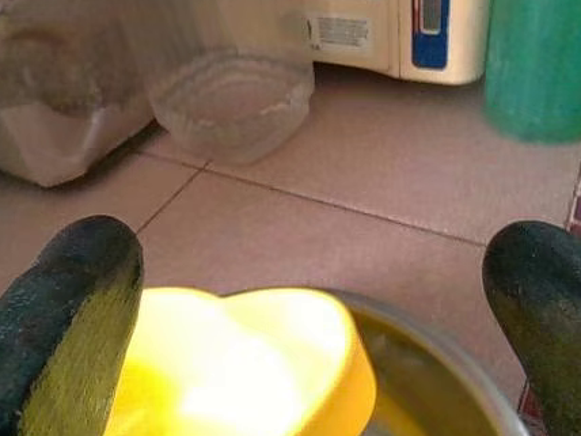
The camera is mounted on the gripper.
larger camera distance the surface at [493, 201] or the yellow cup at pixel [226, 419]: the surface at [493, 201]
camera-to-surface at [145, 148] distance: 32.1 cm
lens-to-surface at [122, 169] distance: 31.1 cm
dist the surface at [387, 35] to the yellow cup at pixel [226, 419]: 22.6 cm
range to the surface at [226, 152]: 29.7 cm
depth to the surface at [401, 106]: 31.4 cm
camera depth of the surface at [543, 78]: 25.2 cm
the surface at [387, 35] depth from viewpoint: 28.4 cm
